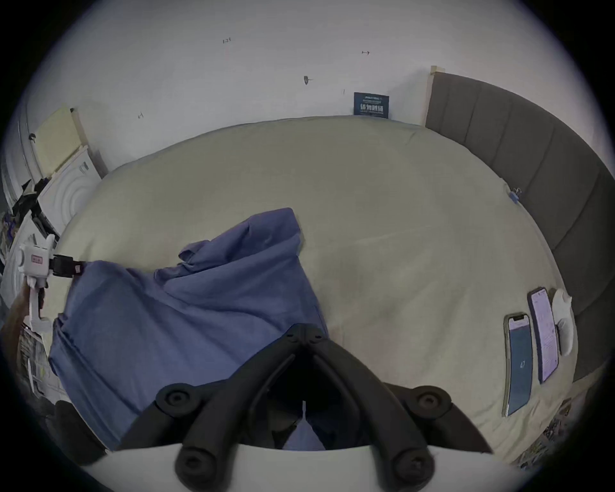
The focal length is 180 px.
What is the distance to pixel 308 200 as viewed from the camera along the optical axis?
28.0 centimetres

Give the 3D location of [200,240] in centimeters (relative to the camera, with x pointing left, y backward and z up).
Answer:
(16.0, -24.3, 0.8)

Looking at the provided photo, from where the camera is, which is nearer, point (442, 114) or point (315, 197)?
point (315, 197)

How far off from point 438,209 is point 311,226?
0.216 meters

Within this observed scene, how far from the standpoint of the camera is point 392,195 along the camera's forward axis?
0.275 metres

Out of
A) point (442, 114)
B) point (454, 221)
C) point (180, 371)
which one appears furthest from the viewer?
point (442, 114)

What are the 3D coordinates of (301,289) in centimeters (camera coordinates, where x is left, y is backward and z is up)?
(0.6, -18.2, -4.3)

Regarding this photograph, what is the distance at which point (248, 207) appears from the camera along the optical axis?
28.1 cm

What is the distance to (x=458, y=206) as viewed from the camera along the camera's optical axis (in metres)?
0.249

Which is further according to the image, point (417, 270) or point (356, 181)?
point (356, 181)

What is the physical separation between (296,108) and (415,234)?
81.5cm

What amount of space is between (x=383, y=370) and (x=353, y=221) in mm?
186

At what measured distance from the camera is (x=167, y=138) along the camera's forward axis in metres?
0.723

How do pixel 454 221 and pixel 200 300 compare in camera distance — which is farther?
pixel 454 221

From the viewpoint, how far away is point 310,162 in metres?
0.365

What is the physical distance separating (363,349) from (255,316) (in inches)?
4.25

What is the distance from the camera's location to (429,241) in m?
0.214

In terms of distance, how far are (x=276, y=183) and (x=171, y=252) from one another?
21.8 centimetres

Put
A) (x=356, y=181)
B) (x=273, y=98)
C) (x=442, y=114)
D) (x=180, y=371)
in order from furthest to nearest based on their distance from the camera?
(x=273, y=98)
(x=442, y=114)
(x=356, y=181)
(x=180, y=371)

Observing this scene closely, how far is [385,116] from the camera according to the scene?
701 millimetres

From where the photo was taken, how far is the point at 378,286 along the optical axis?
0.185 m

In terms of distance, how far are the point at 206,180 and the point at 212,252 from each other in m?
0.252

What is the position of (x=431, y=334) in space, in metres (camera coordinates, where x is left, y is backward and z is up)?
(-0.129, -0.145, -0.092)
